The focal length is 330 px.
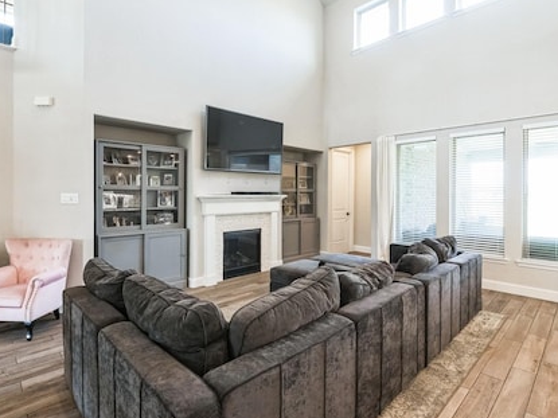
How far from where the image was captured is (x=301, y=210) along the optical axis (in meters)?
6.74

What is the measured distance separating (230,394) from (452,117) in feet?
16.6

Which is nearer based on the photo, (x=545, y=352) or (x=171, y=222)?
(x=545, y=352)

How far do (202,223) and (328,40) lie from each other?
4.50 m

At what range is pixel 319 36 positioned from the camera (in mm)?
6409

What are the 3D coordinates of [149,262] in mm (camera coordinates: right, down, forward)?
(-1675, 671, 4223)

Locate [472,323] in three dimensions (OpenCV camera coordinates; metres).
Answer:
(1.91, 1.12, 3.48)

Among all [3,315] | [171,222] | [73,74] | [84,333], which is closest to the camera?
[84,333]

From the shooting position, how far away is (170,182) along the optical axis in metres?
4.62

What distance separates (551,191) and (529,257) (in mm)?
882

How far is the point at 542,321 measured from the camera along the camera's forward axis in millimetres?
3603

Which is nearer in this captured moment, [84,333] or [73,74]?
[84,333]

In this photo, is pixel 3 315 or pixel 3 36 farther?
pixel 3 36

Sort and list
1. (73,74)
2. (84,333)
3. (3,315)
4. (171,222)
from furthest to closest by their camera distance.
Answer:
1. (171,222)
2. (73,74)
3. (3,315)
4. (84,333)

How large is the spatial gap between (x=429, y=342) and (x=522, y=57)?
13.1 feet

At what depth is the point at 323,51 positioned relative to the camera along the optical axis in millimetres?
6522

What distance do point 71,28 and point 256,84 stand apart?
2.64 meters

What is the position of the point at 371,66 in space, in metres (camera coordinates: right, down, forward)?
(1.62, -2.56, 5.80)

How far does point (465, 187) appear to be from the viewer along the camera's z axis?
16.2ft

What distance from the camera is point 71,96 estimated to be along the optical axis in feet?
11.2

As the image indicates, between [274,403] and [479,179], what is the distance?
4.66 m

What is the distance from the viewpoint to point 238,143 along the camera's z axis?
4896mm

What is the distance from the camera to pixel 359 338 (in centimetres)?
179
